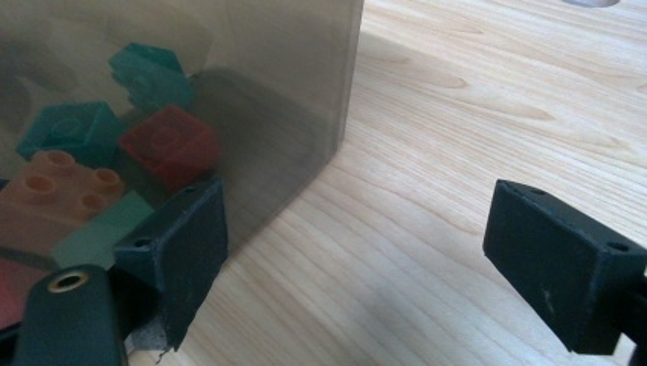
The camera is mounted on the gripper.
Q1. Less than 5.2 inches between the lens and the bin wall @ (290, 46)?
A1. yes

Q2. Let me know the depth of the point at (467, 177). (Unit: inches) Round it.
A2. 6 inches

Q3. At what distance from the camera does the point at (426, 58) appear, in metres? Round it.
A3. 0.22 metres

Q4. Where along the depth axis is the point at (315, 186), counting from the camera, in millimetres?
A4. 164 millimetres

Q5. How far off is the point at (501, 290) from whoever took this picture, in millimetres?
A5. 130 millimetres

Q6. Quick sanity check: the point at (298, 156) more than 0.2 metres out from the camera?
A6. no

